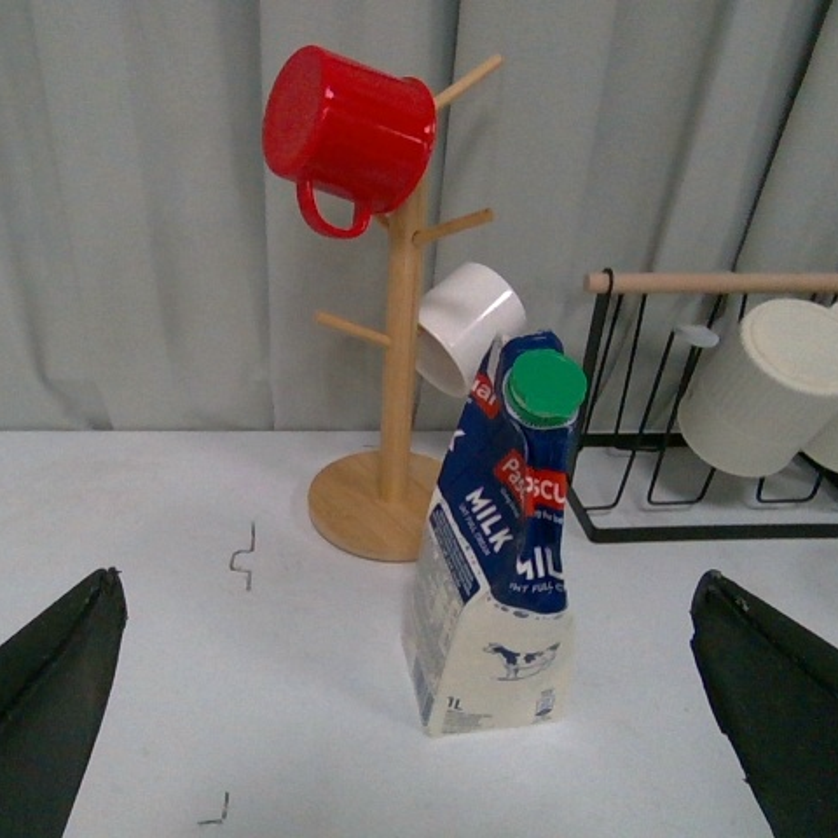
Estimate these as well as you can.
Prompt: Loading items starting from the right side of the image, is the cap at (547,383) loaded before or after the cup?
Response: before

Prompt: If the cap at (547,383) and the cup traded places, would the cap at (547,383) end up to the left or right of the cup?
Response: left

